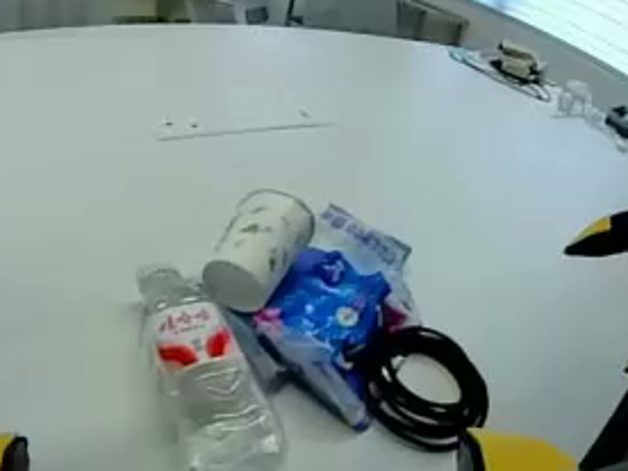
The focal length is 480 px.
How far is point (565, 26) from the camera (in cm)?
201.6
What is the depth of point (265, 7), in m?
2.68
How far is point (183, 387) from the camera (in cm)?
26.2
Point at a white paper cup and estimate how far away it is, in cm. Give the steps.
Location: (271, 224)
Opposite edges: (226, 232), (287, 267)
Size in pixels = sqrt((287 - 226)^2 + (267 - 232)^2) = 70 px
True size: about 5.1 cm
Distance from the camera = focal length * true size / size in pixels = 480 * 5.1 / 70 = 35.0 cm
